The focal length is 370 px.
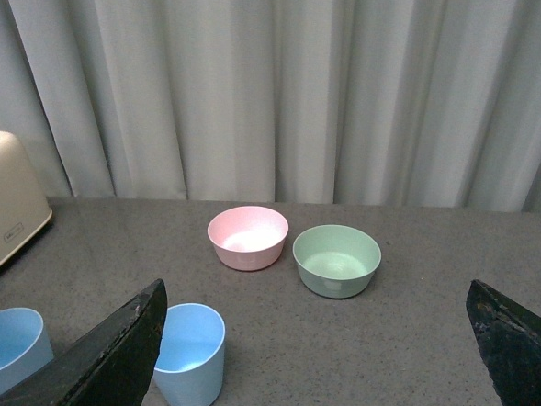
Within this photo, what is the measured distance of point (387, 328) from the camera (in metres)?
0.433

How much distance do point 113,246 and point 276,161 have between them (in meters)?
0.317

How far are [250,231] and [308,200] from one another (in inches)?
6.28

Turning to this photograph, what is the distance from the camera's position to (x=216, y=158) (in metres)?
0.671

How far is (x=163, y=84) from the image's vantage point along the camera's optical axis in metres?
0.606

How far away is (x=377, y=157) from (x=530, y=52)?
0.283m

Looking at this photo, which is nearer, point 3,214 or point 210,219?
point 3,214

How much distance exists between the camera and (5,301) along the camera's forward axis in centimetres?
48.6

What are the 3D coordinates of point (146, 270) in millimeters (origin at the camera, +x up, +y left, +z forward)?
(-98, 180, 534)

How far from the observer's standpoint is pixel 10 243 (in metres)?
0.544

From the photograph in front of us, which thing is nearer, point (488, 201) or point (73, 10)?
point (73, 10)

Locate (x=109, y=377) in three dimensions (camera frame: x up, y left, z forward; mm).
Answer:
(-35, 32, 73)

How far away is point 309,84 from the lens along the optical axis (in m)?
0.597

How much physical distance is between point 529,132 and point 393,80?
258 mm

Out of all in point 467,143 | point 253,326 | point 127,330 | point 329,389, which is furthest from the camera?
point 467,143

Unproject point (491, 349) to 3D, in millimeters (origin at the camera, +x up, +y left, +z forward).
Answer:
(-36, -54, 87)

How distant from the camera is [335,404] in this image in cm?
35.3

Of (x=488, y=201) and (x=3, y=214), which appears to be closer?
(x=3, y=214)

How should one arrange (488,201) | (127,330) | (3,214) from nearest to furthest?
(127,330) → (3,214) → (488,201)

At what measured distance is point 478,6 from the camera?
0.533 m

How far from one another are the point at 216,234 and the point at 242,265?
0.250ft

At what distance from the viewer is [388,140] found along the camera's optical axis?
0.637 metres

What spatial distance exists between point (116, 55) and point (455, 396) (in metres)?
0.629
